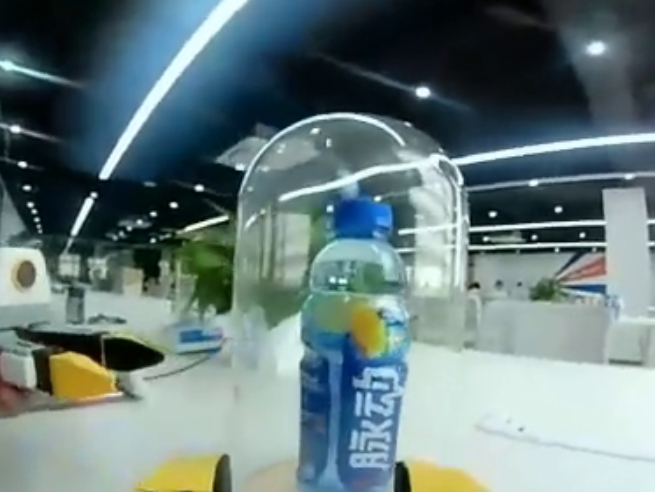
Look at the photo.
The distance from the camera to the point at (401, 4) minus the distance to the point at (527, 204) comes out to -2.91 metres.
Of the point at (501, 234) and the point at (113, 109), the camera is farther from the point at (501, 234).
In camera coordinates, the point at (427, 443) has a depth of 0.36 metres.
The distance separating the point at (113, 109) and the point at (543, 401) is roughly 4.19 metres.
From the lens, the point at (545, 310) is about 1.00 metres away.
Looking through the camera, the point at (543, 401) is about 0.50 metres away.
